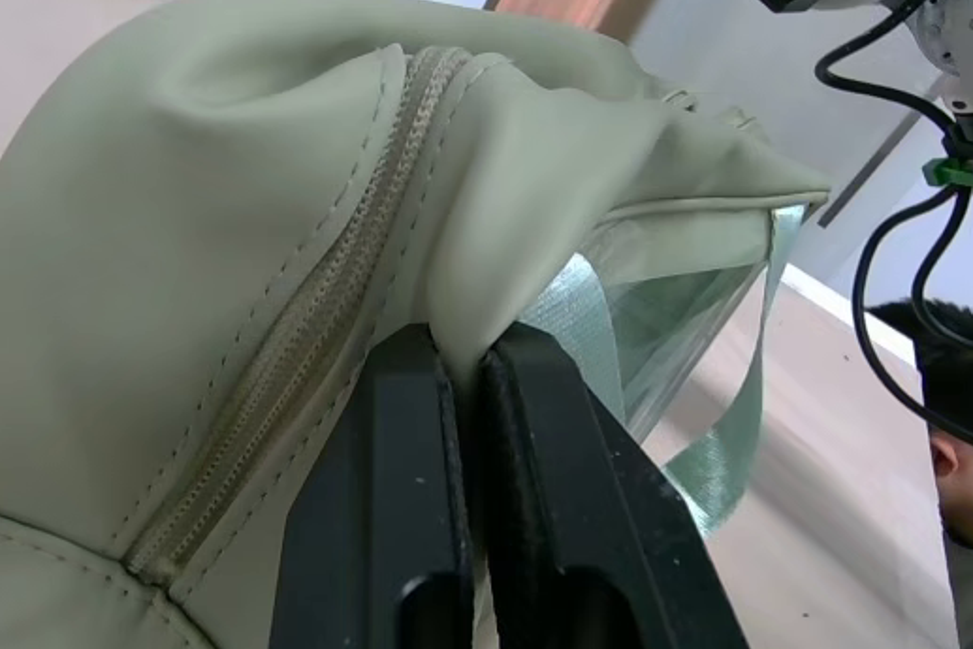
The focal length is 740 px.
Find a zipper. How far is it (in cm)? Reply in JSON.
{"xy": [305, 341], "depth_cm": 10.1}
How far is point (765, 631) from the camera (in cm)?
28.5
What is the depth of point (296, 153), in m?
0.098
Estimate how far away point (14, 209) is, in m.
0.109
